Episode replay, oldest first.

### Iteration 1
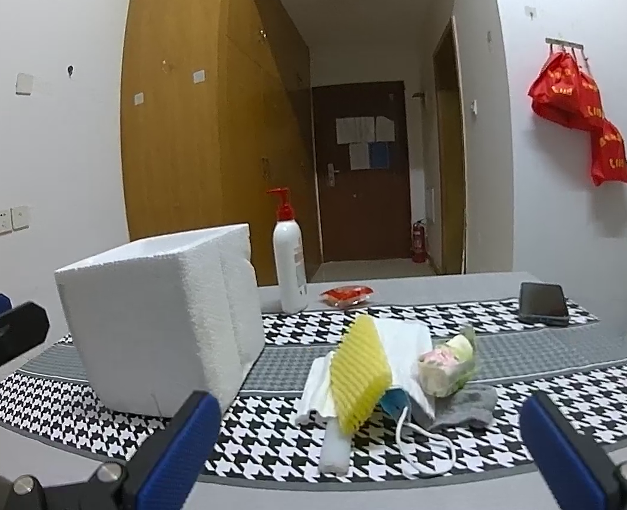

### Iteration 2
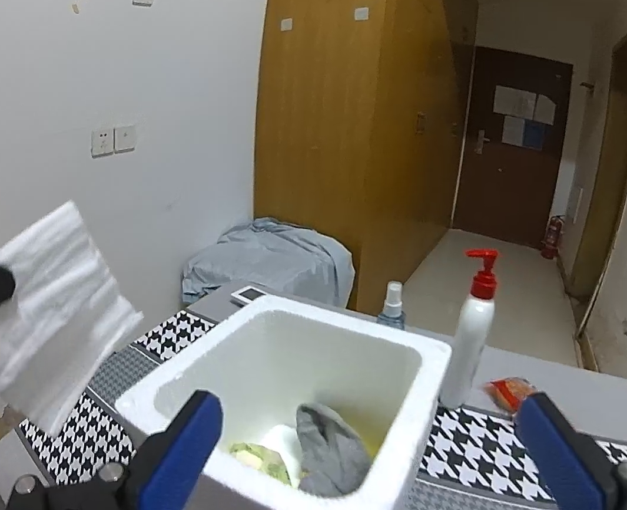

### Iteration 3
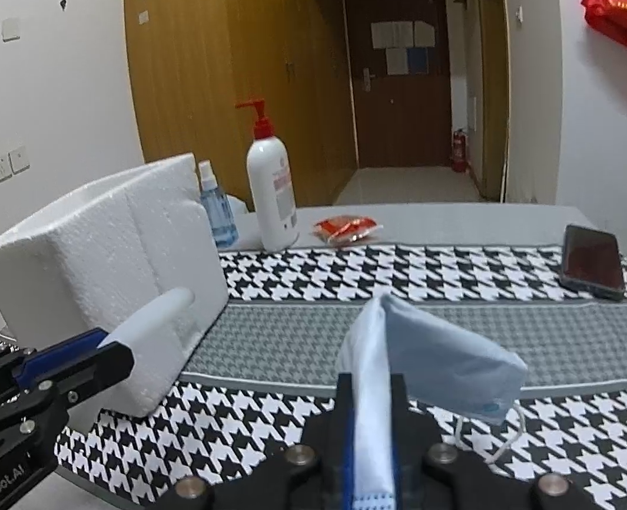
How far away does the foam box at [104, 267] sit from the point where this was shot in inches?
8.5 inches
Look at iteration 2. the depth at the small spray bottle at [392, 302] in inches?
17.1 inches
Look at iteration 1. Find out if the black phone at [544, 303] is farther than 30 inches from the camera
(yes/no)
No
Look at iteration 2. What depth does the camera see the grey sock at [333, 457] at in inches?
10.7 inches
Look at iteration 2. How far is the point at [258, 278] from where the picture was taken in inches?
51.3 inches
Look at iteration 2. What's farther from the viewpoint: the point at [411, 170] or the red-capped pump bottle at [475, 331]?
The point at [411, 170]
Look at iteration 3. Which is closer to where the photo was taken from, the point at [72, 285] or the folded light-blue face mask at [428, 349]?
The folded light-blue face mask at [428, 349]
